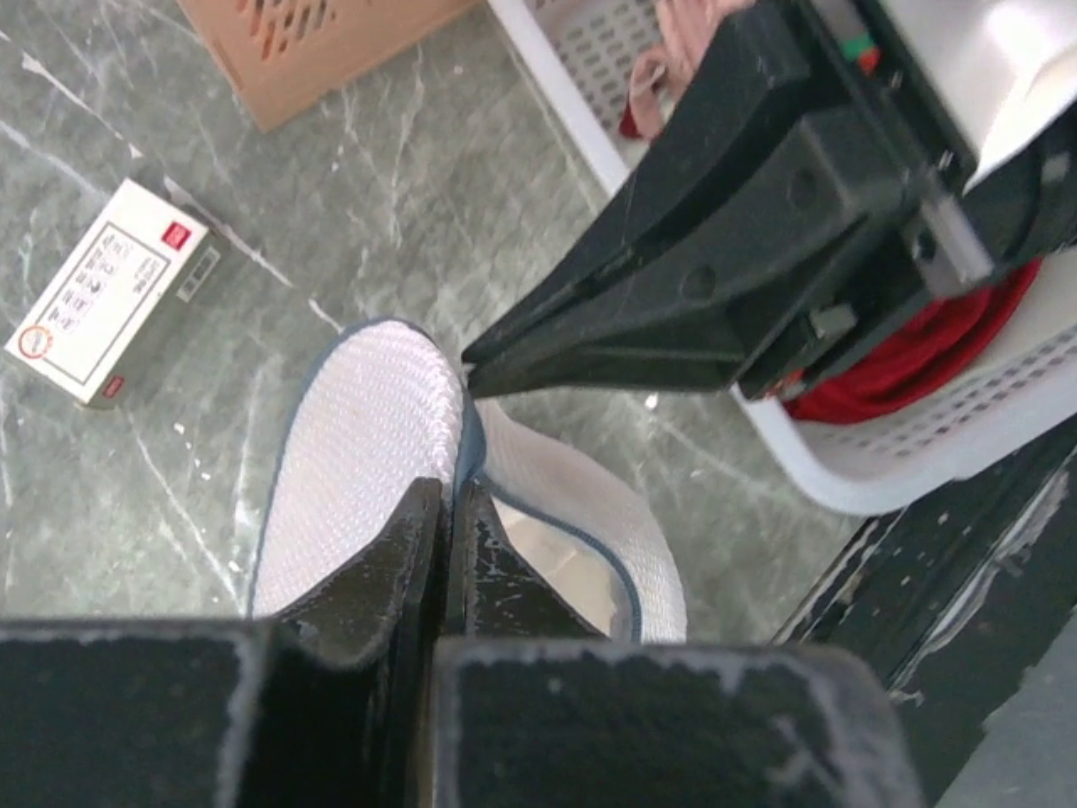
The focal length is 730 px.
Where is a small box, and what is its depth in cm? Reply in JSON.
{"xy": [133, 273], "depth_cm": 37.7}
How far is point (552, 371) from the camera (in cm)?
21.2
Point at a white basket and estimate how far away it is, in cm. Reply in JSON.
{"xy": [867, 467], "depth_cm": 31.6}
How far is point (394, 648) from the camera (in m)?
0.069
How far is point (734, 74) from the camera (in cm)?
15.0
